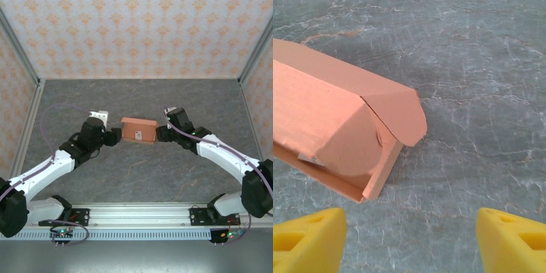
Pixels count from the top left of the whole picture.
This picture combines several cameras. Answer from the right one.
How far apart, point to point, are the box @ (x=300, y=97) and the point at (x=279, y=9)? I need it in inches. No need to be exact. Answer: Roughly 11in.
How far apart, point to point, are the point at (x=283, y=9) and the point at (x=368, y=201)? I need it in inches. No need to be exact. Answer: Roughly 11in.
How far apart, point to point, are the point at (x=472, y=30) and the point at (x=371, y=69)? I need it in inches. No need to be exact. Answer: Roughly 5in.
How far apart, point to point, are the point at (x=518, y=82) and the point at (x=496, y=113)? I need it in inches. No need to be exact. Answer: Roughly 2in.
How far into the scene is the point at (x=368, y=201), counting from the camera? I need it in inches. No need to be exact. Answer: Roughly 9in.
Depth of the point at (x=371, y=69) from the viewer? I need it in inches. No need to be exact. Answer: Roughly 10in.
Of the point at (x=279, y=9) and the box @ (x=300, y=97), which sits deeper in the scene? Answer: The point at (x=279, y=9).
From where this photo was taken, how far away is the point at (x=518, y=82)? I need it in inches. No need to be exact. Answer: Roughly 10in.
